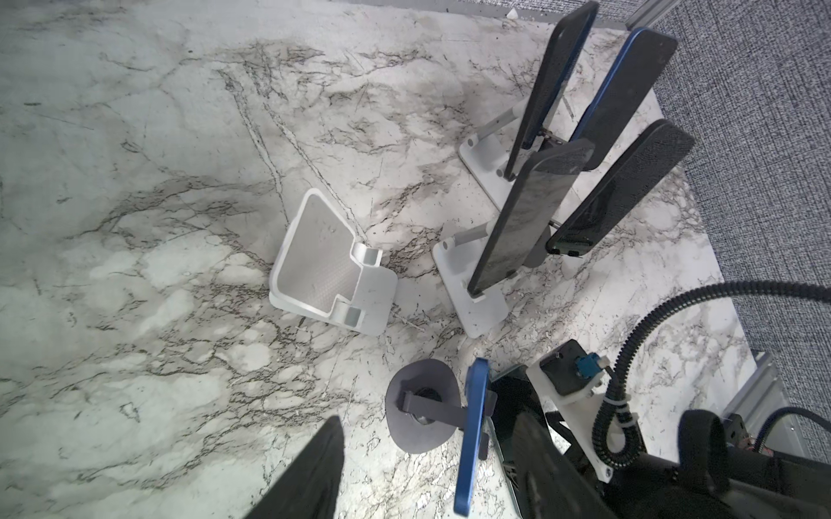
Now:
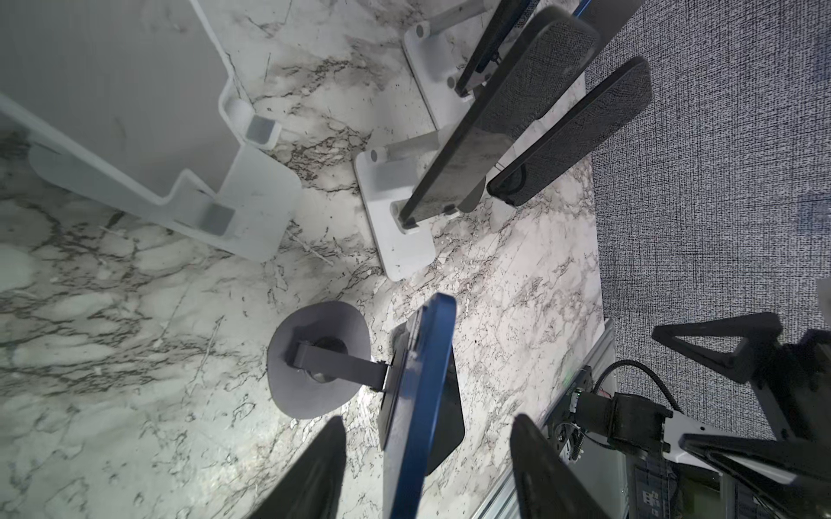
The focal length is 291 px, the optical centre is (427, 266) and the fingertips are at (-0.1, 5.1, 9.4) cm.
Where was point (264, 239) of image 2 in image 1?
[378, 320]
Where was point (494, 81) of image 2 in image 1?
[517, 187]
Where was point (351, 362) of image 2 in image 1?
[443, 407]
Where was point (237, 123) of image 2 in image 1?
[358, 257]
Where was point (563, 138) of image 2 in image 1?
[620, 184]
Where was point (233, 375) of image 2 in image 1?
[365, 417]
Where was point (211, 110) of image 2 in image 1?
[346, 259]
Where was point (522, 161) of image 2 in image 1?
[577, 216]
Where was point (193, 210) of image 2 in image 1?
[341, 314]
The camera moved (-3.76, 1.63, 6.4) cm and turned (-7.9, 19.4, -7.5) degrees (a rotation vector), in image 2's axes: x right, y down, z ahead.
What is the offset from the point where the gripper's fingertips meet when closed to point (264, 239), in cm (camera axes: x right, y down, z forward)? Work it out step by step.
In image 1: (378, 320)
Lens distortion: small, but non-square pixels can throw off triangulation
Depth ≈ 19.7 cm
Right of the camera = (x - centre x) * depth / focal length = (264 - 427) * 19.7 / 291 = -11.0 cm
Down from the camera = (y - centre y) * depth / focal length = (239 - 266) * 19.7 / 291 = -1.8 cm
From the fingertips = (right, down, depth) - fingertips = (-11.0, -1.8, 19.7) - (-0.1, 5.1, 9.4) = (-10.9, -6.9, 10.3) cm
Between the fingers? no
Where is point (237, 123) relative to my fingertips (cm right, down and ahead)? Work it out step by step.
In image 1: (358, 257)
Lens distortion: small, but non-square pixels can throw off triangulation
Depth ≈ 14.7 cm
Right of the camera ≈ -9.7 cm
Down from the camera ≈ -6.8 cm
From the fingertips = (right, down, depth) - fingertips = (-9.7, -6.8, 14.7) - (-0.1, 5.1, 9.4) = (-9.6, -11.9, 5.3) cm
Between the fingers? no
